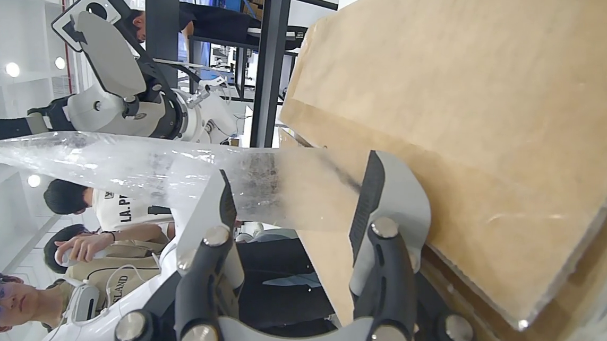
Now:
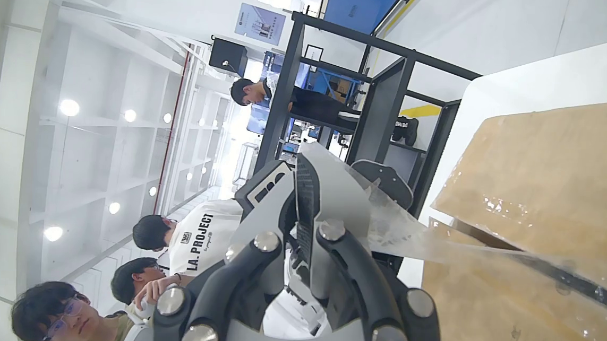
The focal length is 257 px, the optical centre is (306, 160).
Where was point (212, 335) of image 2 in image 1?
on the gripper
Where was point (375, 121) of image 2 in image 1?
[272, 34]
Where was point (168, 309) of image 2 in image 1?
on the gripper
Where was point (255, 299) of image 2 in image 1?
on the gripper
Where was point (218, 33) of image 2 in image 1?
out of view
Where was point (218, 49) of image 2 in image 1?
out of view
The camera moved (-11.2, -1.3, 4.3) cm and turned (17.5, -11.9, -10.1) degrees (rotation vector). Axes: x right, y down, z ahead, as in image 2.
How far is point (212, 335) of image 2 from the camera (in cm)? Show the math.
Same point in image 1: it moves with the camera, so can't triangulate
Depth ≈ 5.7 cm
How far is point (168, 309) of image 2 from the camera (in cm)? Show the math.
Same point in image 1: it moves with the camera, so can't triangulate
Depth ≈ 6.5 cm
